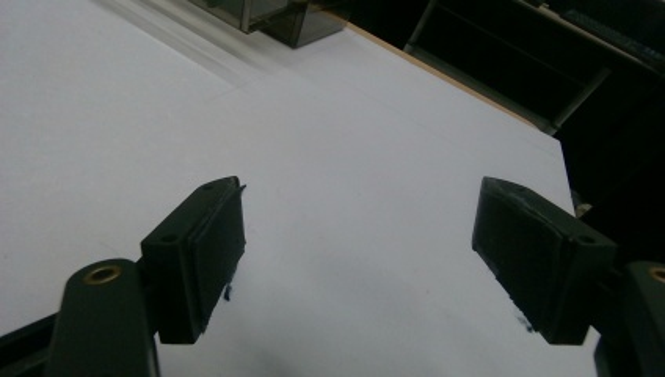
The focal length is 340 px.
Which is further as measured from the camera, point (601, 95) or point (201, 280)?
point (601, 95)

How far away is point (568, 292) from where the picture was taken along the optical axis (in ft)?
0.229

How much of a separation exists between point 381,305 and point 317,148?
113 millimetres

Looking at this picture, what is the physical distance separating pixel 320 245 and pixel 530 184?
0.235 metres

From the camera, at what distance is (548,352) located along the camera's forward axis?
176 millimetres

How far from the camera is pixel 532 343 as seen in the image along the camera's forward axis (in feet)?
0.581

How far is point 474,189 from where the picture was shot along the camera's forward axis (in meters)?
0.268

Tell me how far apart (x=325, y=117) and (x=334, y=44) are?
16.0cm

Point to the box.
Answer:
[270, 14]

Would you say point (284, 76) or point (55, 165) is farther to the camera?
point (284, 76)

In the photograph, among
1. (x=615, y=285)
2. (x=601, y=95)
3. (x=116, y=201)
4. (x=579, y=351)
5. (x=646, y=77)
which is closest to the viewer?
(x=615, y=285)

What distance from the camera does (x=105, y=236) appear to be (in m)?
0.137

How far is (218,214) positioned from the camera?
0.265 ft

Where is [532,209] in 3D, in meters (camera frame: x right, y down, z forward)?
(0.047, 0.005, 0.080)

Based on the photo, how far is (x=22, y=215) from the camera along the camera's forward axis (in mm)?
131

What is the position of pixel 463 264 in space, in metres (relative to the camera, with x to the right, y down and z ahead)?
(0.077, 0.045, 0.200)

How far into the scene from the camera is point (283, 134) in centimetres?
22.9

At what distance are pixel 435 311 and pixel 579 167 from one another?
1.863 metres
